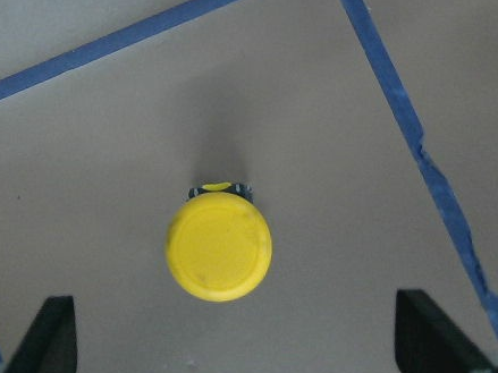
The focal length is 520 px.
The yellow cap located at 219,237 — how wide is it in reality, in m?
The yellow cap located at 219,237: about 0.039 metres.
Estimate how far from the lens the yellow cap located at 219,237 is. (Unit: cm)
Maybe 19.2 centimetres.
